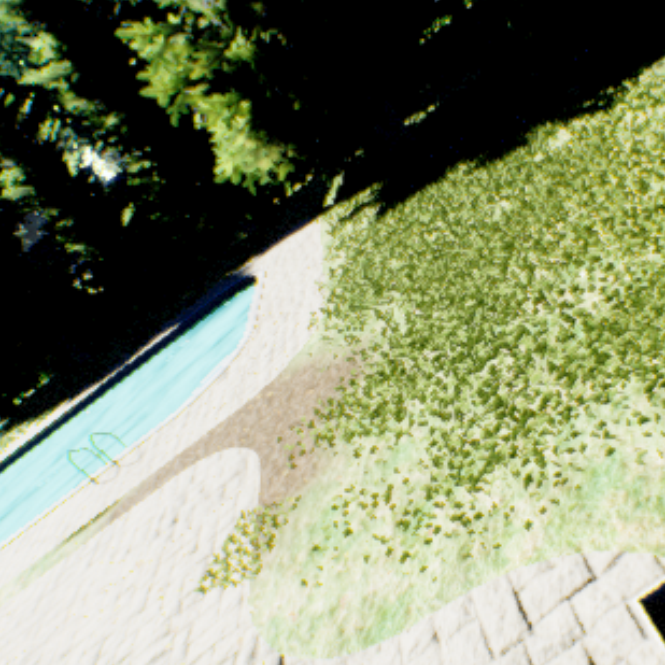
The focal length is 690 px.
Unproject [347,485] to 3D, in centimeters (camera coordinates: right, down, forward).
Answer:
(27, 206, 933)

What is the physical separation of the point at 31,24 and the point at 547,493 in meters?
31.2

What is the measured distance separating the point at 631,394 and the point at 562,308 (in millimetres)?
2464

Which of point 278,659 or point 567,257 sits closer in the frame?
point 278,659

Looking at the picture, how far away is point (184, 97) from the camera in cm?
2317

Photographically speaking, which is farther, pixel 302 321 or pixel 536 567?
pixel 302 321

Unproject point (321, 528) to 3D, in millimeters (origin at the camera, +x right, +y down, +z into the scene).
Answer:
(-69, 2464, 8764)

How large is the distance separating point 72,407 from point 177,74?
1321 cm

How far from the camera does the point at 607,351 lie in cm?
742

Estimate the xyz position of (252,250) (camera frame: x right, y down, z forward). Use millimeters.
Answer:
(-3031, -3376, 30115)

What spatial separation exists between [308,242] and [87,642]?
1526cm

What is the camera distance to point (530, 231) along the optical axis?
1177 cm

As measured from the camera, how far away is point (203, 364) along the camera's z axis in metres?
28.0

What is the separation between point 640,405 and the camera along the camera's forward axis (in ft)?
21.2

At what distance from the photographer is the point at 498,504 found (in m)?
6.85

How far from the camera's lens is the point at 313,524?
9.17 m

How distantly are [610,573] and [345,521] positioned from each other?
393 cm

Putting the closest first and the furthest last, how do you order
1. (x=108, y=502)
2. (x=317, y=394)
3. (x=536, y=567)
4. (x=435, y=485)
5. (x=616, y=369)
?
(x=536, y=567), (x=616, y=369), (x=435, y=485), (x=317, y=394), (x=108, y=502)

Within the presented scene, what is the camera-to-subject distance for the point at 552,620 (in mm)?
5284

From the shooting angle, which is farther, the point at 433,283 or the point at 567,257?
the point at 433,283

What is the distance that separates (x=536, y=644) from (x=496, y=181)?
38.7ft

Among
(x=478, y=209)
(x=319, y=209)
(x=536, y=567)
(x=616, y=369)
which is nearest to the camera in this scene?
(x=536, y=567)

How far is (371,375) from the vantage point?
37.7 ft
